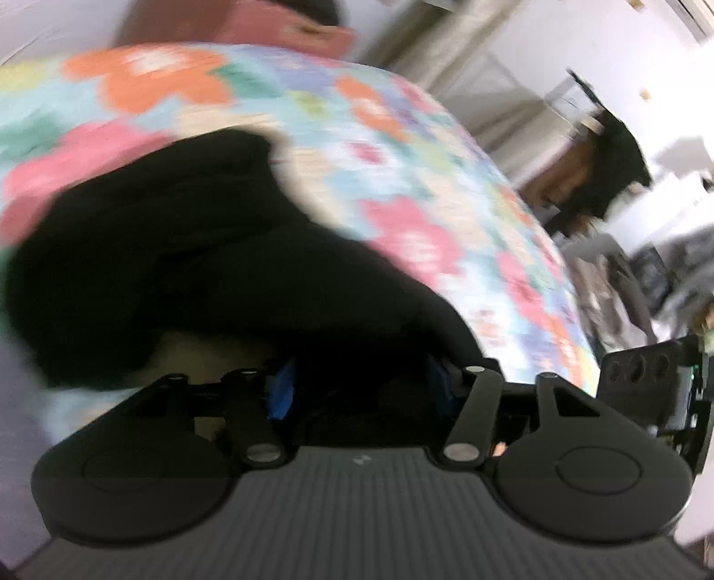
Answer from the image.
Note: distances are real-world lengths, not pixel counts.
point <606, 202> ↔ point <475, 439> distance: 1.567 m
depth order point <475, 439> vs point <266, 560> - farther: Point <475, 439>
closer one (point <440, 127>, point <606, 202>): Point <440, 127>
